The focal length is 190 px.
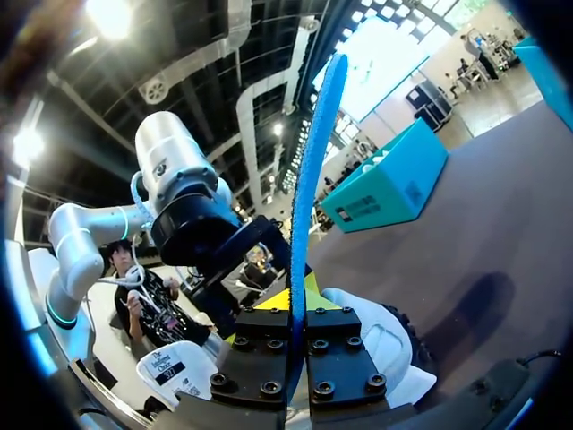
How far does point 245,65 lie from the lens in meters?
3.73

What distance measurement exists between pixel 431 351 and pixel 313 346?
0.478 feet

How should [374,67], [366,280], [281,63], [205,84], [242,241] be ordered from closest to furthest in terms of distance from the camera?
[242,241] < [366,280] < [374,67] < [205,84] < [281,63]

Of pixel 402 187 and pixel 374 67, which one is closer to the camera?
pixel 402 187

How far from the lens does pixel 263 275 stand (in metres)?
2.60

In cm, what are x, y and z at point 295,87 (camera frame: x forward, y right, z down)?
(538.3, -14.1, -461.5)

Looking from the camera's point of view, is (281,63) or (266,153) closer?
(281,63)

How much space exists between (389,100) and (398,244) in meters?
5.59

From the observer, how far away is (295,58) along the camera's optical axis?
4.22 meters

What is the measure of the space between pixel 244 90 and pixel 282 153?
10.591ft

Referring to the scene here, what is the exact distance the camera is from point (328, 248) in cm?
68.8

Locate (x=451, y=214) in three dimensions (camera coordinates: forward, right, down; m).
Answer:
(0.243, 0.259, -0.010)

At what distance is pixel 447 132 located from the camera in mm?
3063

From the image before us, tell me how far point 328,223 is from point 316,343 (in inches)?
189.14

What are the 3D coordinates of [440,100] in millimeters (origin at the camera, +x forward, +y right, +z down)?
(3337, 3935, -3335)

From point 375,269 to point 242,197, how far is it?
7643 millimetres

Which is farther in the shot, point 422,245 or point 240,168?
point 240,168

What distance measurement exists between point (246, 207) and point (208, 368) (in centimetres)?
765.0

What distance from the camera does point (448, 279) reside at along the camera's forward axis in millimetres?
163

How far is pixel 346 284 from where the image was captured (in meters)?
0.37

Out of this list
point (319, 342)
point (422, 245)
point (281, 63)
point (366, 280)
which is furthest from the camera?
point (281, 63)

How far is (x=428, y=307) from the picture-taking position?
0.523ft

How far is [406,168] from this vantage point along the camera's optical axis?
1.143 feet
